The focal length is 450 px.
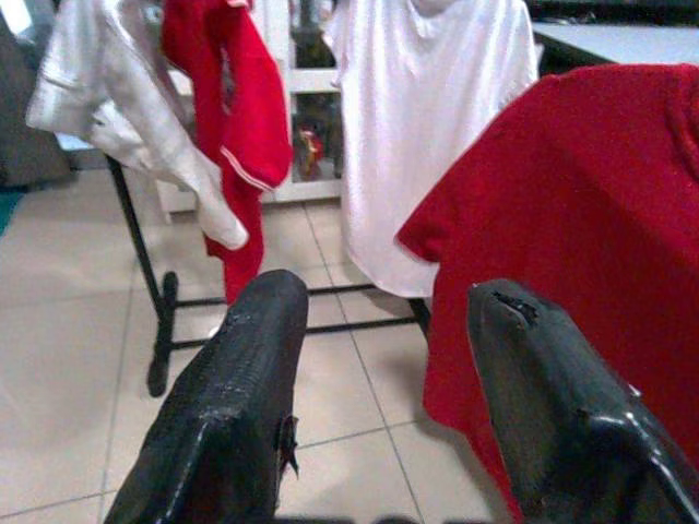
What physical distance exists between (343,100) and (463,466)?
30.55 inches

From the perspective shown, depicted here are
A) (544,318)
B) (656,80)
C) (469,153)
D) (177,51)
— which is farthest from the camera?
(177,51)

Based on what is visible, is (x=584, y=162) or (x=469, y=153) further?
(x=469, y=153)

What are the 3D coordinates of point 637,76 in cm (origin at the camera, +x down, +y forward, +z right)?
(-12.4, 28.8, 18.8)

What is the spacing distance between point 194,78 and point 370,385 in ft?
2.361

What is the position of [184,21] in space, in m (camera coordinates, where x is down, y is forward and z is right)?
(-0.399, 0.718, -0.274)

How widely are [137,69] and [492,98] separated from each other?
564mm

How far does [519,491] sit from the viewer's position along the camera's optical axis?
7.4 centimetres

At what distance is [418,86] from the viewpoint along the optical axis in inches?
32.52

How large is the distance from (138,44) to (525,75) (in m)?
0.601

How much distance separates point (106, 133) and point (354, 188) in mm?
499

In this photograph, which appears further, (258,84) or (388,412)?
(388,412)

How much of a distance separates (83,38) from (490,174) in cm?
55.5

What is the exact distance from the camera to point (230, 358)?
6.6 centimetres

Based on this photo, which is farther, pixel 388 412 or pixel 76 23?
pixel 388 412

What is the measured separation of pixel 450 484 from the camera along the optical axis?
2.821 feet

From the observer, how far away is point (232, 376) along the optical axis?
0.063m

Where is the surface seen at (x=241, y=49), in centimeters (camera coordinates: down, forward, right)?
(-28.7, 58.7, -14.6)

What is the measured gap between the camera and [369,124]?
90.8cm

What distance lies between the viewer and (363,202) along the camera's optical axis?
1.010 meters

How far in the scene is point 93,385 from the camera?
0.938 meters

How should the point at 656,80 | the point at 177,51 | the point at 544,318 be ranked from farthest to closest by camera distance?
the point at 177,51
the point at 656,80
the point at 544,318

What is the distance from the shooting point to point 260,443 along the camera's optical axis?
6.4 cm
